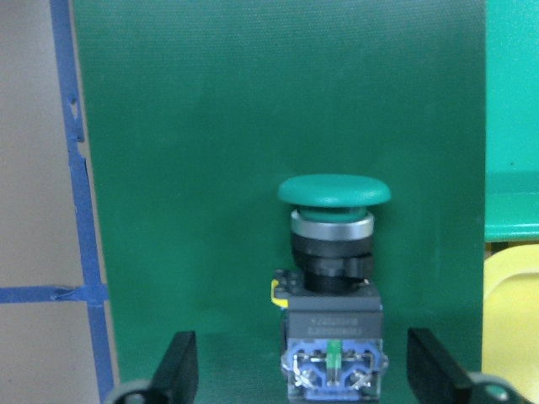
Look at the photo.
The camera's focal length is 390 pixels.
depth of the green cap at 333,198
Measure in cm. No need to be exact.

Roughly 13 cm from the viewpoint.

What's the end-to-end length of the green cap at 333,198? Measure in cm. No need to be exact.

My estimate is 4 cm.

